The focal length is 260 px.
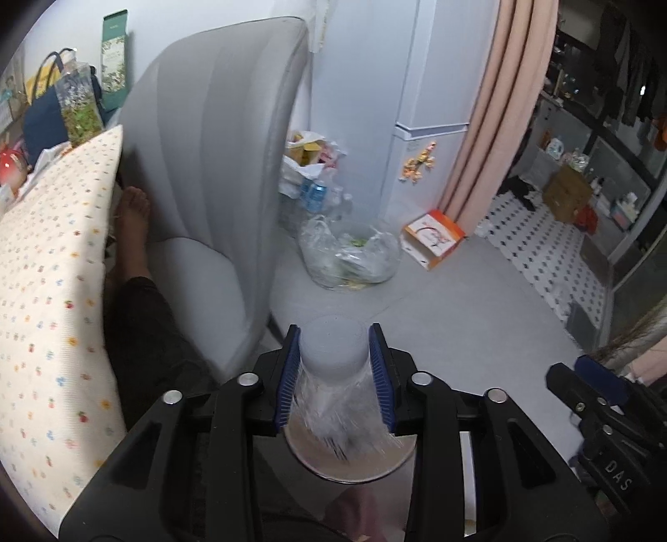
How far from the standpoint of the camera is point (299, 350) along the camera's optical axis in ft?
0.359

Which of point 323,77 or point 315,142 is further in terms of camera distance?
point 315,142

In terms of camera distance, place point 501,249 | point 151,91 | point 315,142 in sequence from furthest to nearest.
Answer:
point 501,249 → point 315,142 → point 151,91

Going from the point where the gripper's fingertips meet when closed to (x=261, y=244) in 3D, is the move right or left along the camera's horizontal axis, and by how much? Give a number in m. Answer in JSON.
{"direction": "left", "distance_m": 0.091}

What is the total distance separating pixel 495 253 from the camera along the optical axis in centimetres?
121.2

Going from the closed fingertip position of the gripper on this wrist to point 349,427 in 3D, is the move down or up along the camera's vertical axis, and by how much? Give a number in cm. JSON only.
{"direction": "down", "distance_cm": 4.4}

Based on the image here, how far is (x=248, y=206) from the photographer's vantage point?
287 mm

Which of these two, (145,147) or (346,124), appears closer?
(145,147)

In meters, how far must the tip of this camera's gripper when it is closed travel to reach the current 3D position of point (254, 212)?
0.204

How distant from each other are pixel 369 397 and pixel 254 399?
0.216 feet

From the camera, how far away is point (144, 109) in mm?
338

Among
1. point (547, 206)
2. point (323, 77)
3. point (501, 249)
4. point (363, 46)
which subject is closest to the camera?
point (363, 46)

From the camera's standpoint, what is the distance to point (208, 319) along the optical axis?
0.422 metres

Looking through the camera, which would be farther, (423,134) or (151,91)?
(423,134)

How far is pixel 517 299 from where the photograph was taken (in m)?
1.037

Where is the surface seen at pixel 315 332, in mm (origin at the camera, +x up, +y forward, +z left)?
(-29, 113, 8)

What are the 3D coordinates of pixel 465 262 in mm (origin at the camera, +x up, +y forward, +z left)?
(21, 1150, -654)

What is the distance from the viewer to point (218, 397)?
0.212ft

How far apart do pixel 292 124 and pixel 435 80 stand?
66.3cm

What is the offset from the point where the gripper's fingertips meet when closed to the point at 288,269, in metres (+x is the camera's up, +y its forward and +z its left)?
(0.022, 0.905, 0.181)

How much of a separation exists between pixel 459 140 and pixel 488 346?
2.871ft

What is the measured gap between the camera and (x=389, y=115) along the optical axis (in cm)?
69.6

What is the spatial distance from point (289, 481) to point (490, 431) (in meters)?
0.804

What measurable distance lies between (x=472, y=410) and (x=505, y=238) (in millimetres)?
1614

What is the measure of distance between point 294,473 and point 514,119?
4.712 feet

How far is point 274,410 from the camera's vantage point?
6.6 cm

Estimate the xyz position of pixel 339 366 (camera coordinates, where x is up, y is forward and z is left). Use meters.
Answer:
(-0.043, 0.105, -0.003)
